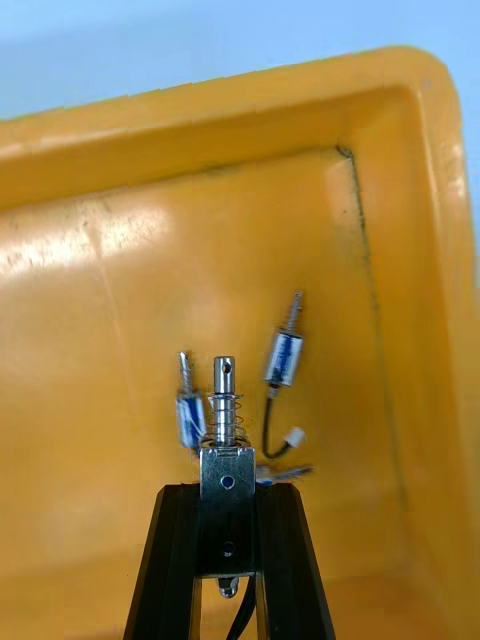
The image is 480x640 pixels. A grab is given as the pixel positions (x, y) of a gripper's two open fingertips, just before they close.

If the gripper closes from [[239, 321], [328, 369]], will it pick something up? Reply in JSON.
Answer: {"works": true}

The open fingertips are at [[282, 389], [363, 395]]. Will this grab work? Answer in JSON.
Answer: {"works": false, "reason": "finger_hits_object"}

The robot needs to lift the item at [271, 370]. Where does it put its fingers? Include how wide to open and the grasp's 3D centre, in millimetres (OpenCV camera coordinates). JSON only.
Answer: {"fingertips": [[251, 343], [310, 359]], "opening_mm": 37, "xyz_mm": [30, 24, 232]}

